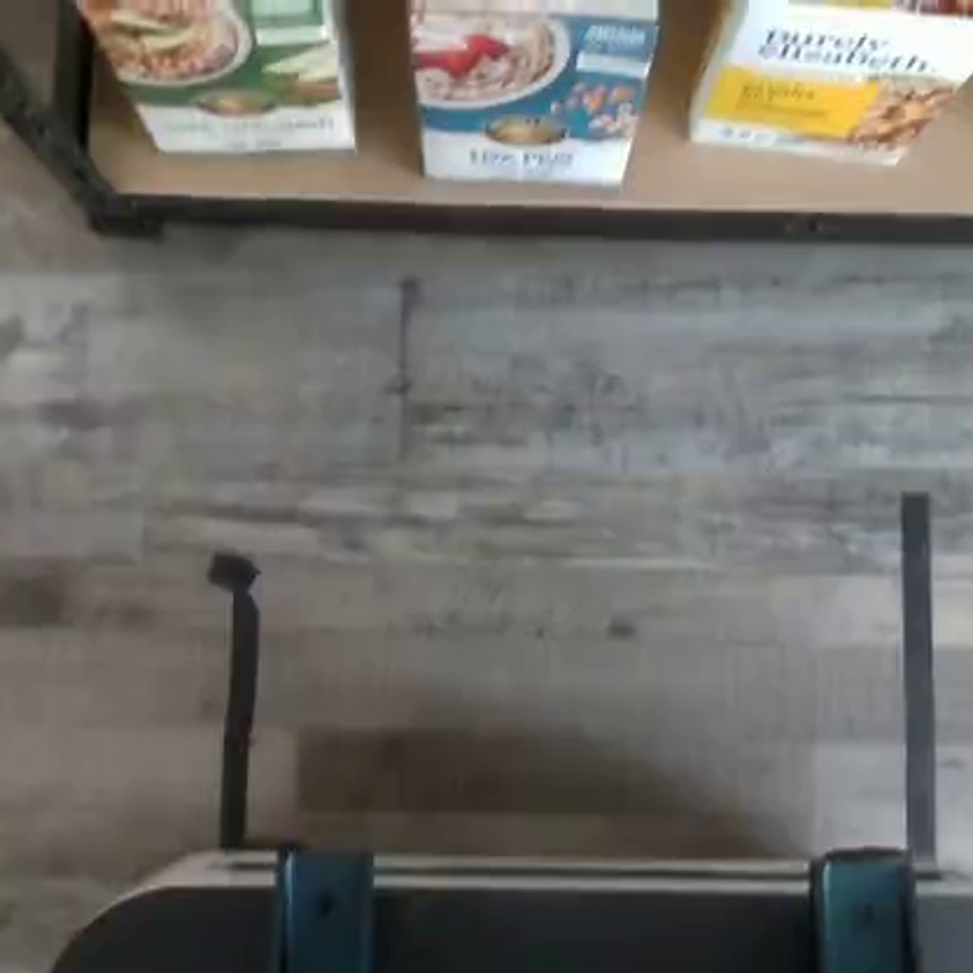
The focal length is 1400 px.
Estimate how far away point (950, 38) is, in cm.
71.4
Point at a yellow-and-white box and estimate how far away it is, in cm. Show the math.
Position in the image: (843, 80)
Edges: (701, 82), (962, 82)
Apparent span = 962 - 701 = 261 px
Real span ≈ 14.1 cm
Distance from the camera = focal length * real span / apparent span = 1400 * 14.1 / 261 = 75.6 cm
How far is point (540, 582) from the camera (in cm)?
96.5
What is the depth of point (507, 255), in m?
0.97
